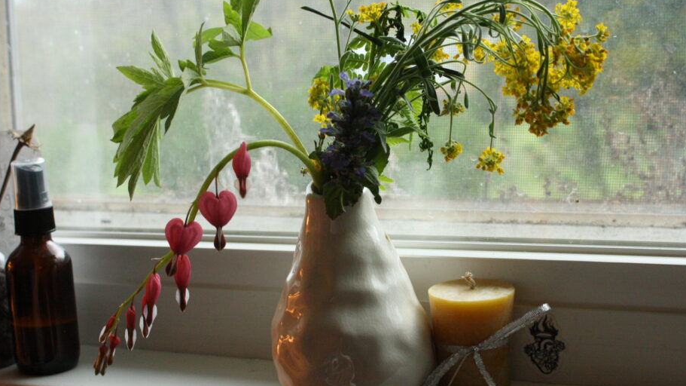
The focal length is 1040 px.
What's the span of the black pump spray cap along its longest direction, in centimeters?
Answer:
around 4.3 centimeters
how wide would u say the black pump spray cap is
(Unit: centimeters)
Answer:
around 1.8 centimeters
quick check: the drooping flower stem near x=194, y=210 or the black pump spray cap closer to cam?
Answer:
the drooping flower stem
